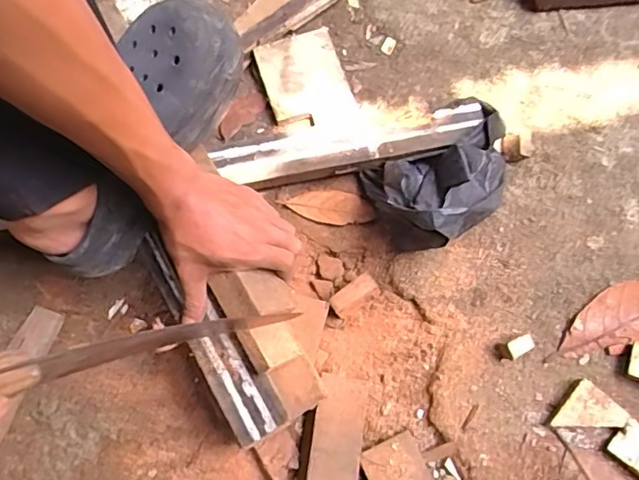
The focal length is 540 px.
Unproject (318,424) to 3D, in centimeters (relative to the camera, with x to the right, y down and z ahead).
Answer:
(-0.1, 18.7, 54.4)

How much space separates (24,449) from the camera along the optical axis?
0.56m

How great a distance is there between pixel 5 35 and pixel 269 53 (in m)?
0.47

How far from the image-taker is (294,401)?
0.48m

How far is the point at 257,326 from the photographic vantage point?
0.47 metres

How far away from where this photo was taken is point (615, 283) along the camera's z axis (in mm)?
594

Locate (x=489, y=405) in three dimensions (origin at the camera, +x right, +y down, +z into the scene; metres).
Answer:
(0.178, 0.172, 0.560)

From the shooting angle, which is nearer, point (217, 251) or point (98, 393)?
point (217, 251)

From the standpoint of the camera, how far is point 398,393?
588mm

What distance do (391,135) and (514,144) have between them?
0.494 ft

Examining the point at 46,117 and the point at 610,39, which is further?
the point at 610,39

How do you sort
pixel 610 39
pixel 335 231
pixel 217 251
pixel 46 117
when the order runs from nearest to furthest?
pixel 46 117
pixel 217 251
pixel 335 231
pixel 610 39

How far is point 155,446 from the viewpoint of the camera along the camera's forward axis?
56.4cm

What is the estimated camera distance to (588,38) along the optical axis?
0.70 meters

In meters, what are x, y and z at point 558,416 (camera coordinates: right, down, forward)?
(0.241, 0.178, 0.540)

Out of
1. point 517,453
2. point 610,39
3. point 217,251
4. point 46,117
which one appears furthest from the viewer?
point 610,39

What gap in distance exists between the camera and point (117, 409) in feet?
1.90

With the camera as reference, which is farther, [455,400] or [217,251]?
[455,400]

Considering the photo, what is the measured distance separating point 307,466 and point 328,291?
191 millimetres

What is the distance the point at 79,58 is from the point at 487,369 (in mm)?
479

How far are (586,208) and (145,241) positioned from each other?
1.622 ft

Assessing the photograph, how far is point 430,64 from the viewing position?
2.302 feet

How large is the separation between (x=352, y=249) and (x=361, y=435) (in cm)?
20.8
